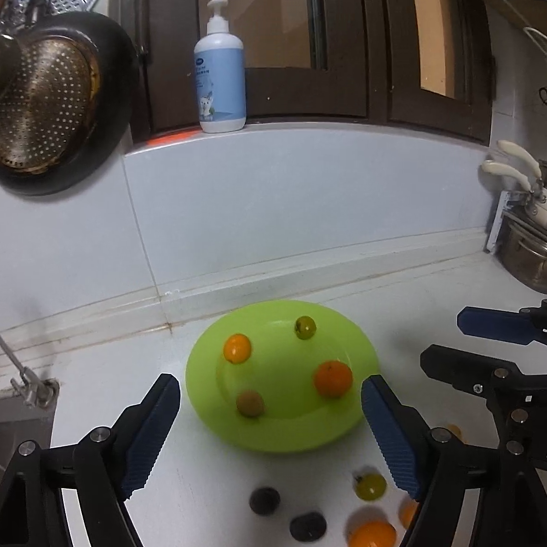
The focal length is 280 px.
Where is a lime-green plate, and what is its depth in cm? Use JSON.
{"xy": [205, 364], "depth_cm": 31.6}
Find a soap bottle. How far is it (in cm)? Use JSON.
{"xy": [220, 79], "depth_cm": 24.0}
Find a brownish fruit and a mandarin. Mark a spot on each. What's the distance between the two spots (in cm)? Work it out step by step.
Brownish fruit: at (250, 403), depth ≈ 26.4 cm
Mandarin: at (332, 379), depth ≈ 27.1 cm
Offset across the image ≈ 8.5 cm
Depth offset = 27.1 − 26.4 = 0.7 cm
Distance = √(offset across the image² + depth offset²) = √(8.5² + 0.7²) = 8.5 cm
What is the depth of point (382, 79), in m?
0.328
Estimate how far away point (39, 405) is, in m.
0.284
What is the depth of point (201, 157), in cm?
28.8
